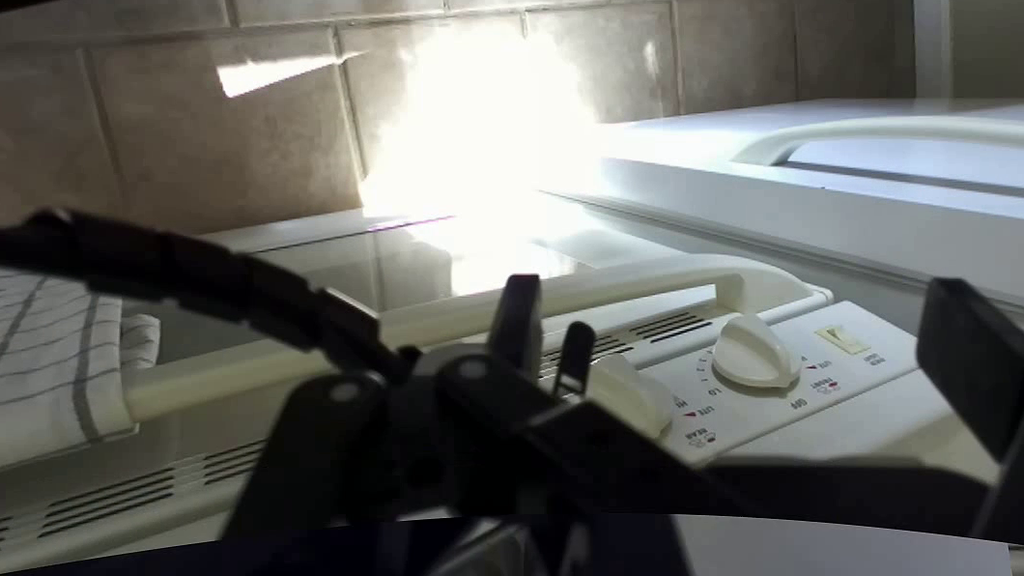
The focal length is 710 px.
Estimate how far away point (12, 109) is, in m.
0.865
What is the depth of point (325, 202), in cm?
109.3
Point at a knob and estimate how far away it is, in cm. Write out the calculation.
Location: (753, 360)
Edge pixels: (722, 328), (783, 387)
Apparent size = √((783 − 722)² + (387 − 328)²) = 85 px
Real size ≈ 4.8 cm
Distance from the camera = focal length × real size / apparent size = 710 × 4.8 / 85 = 40.1 cm
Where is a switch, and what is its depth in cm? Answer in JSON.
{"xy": [836, 335], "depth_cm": 45.1}
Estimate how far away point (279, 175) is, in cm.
105.0
